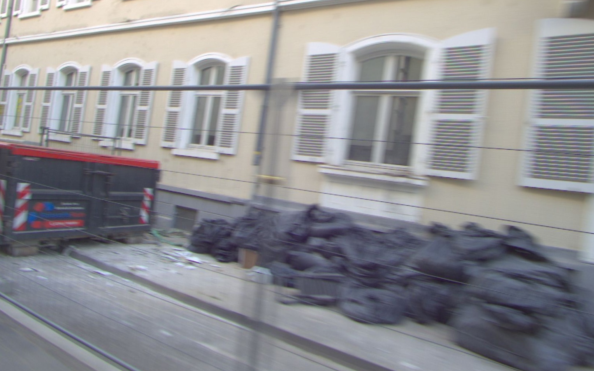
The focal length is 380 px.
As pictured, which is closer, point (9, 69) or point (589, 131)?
point (589, 131)

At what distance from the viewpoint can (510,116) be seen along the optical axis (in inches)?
217

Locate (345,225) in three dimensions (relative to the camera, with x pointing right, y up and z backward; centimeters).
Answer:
(78, -63, -620)

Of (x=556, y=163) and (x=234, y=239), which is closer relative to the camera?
(x=556, y=163)

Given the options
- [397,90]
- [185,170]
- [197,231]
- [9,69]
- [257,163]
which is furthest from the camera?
[9,69]

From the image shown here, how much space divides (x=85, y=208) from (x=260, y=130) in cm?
339

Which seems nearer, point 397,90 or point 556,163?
point 397,90

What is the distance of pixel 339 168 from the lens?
6.82 m

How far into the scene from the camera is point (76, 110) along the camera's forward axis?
11204 mm

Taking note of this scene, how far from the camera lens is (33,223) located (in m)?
5.59

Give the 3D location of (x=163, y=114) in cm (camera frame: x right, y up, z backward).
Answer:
(-323, 165, -930)

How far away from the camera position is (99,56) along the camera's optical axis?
10.9 meters

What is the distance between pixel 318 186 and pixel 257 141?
1.64 meters

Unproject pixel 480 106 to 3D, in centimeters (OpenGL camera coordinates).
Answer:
(269, 112, -561)

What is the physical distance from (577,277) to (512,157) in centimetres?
171

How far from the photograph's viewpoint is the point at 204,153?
342 inches

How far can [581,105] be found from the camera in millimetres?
5027

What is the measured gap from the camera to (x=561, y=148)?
508 cm

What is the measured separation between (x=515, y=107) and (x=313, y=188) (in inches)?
136

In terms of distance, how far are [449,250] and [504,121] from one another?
2038 mm

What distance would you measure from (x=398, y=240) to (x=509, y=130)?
2.21 meters

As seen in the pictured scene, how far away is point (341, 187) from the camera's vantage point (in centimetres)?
676

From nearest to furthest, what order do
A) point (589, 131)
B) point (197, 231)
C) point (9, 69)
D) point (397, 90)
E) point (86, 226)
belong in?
point (397, 90), point (589, 131), point (86, 226), point (197, 231), point (9, 69)
